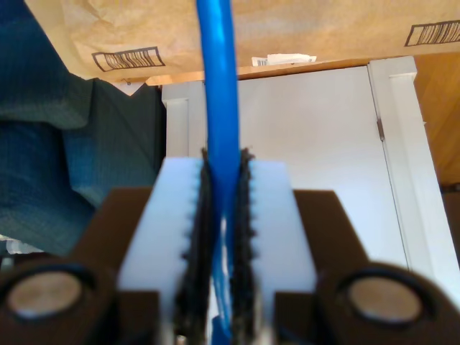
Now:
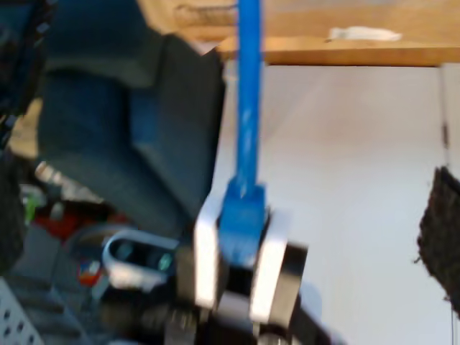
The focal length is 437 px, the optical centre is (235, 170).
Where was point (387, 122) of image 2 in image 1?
[325, 125]
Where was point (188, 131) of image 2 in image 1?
[132, 162]
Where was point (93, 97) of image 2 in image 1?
[24, 145]
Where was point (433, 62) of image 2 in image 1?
[361, 62]
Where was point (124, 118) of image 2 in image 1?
[61, 161]
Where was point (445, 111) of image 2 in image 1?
[377, 107]
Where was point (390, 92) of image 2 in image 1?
[324, 95]
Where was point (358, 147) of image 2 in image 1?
[302, 153]
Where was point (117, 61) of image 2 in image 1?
[45, 105]
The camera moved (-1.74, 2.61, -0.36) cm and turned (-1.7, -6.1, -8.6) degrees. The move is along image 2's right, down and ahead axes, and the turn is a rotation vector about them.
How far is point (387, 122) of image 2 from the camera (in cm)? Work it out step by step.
Same point in image 1: (325, 125)
Lens distortion: small
With the camera's turn undone = (325, 125) rotated by (1.7, 6.1, 8.6) degrees = (382, 128)
Shift in y = 128 − 122 = 6 px, too small to triangulate
Depth by eye ≈ 194.9 cm
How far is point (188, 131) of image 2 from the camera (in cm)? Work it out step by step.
Same point in image 1: (132, 162)
Lens distortion: small
With the camera's turn undone = (132, 162) rotated by (1.7, 6.1, 8.6) degrees = (183, 138)
Shift in y = 138 − 131 = 7 px, too small to triangulate
Depth by eye ≈ 157.6 cm
